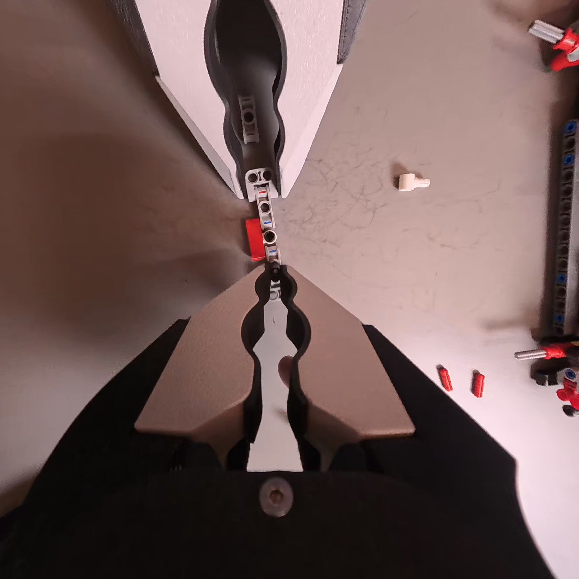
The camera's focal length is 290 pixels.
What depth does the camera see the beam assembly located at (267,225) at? 160 millimetres
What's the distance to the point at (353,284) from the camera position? 176 millimetres
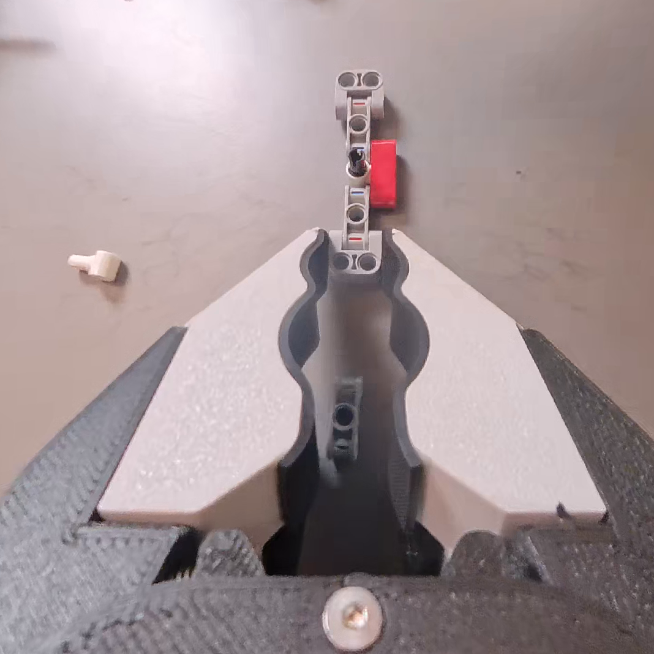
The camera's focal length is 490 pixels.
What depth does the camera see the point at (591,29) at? 157 millimetres
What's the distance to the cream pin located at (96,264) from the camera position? 159 millimetres
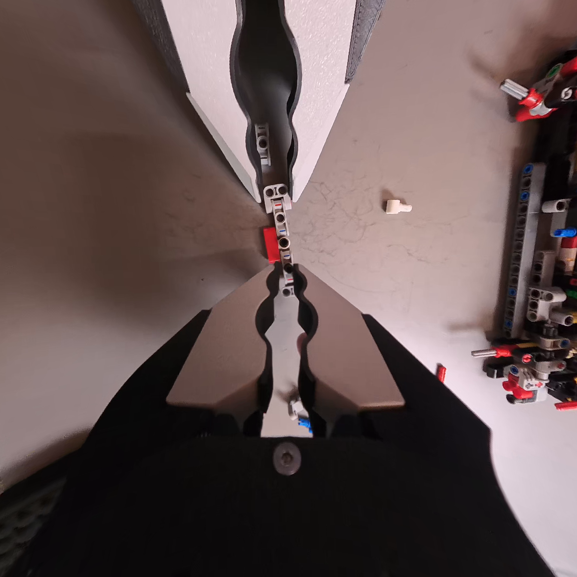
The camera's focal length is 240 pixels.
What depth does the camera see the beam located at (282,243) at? 161 millimetres
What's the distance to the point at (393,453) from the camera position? 50 millimetres
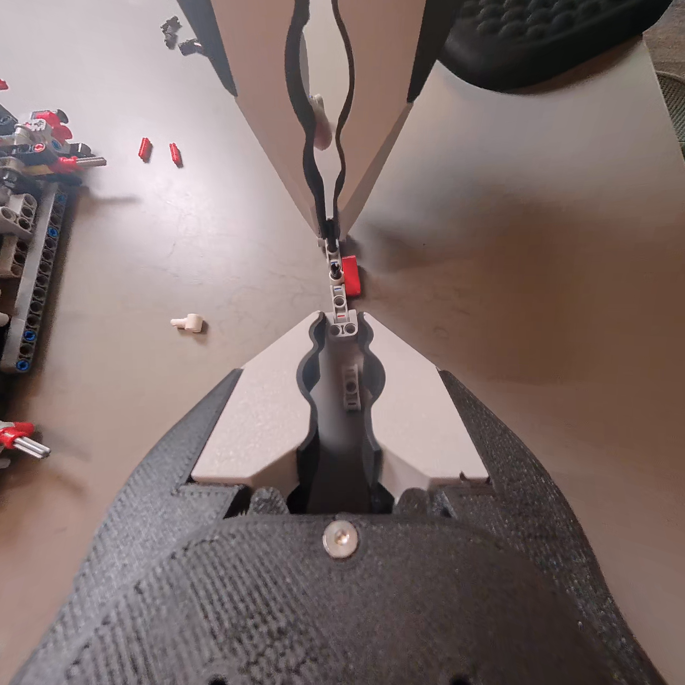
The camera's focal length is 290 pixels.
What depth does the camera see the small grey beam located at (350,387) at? 144 millimetres
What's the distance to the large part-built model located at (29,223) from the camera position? 164 millimetres
